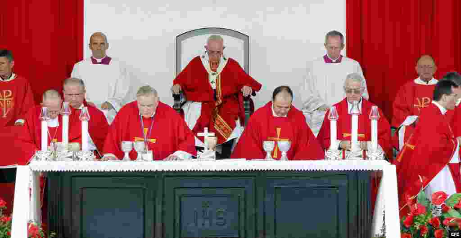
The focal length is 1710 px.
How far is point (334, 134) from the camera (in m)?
14.242
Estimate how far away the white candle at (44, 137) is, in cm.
1380.5
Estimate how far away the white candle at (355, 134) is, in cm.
1418.7
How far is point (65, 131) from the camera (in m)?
14.078
